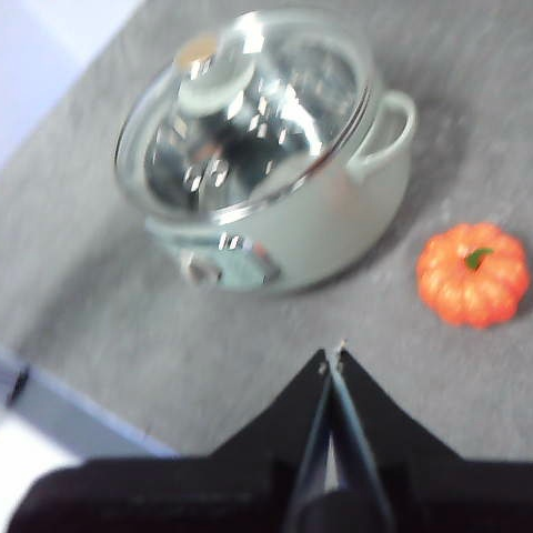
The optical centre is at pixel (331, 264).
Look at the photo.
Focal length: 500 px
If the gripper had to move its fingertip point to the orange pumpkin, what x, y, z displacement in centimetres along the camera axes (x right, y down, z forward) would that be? (10.1, -2.1, 22.8)
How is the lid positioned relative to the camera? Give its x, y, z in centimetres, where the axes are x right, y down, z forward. (-13.1, -12.8, 51.9)
